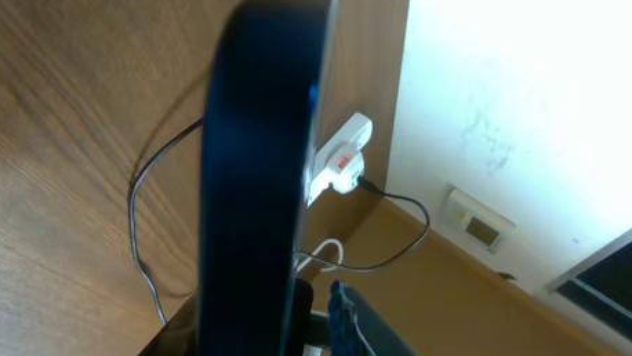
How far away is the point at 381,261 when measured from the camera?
1.03 meters

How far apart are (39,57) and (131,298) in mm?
295

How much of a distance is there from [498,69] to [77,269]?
20.00 inches

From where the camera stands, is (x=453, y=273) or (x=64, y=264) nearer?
(x=64, y=264)

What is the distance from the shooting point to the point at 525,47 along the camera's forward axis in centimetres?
50.7

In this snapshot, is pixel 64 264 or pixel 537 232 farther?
pixel 537 232

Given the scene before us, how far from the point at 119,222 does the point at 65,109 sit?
0.429ft

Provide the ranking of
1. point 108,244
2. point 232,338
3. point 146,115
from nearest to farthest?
point 232,338
point 146,115
point 108,244

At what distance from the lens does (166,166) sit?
37.4cm

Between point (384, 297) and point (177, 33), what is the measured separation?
815mm

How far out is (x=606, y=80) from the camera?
0.47 m

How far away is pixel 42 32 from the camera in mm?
224

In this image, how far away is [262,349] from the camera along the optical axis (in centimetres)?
6.3

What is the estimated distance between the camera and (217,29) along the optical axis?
32.9 centimetres

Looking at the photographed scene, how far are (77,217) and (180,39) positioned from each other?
0.15m

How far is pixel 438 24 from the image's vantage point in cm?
56.4

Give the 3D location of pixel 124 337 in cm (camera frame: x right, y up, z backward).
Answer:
(-21.1, -17.6, -48.8)

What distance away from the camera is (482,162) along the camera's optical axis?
0.72 meters

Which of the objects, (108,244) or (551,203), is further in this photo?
(551,203)

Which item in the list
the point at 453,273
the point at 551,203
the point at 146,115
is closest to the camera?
the point at 146,115

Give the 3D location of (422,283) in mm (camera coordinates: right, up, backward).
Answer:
(229, -227, -1003)

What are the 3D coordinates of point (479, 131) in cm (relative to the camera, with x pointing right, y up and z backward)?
(23.8, 6.9, -67.2)

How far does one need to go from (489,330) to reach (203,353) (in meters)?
0.99
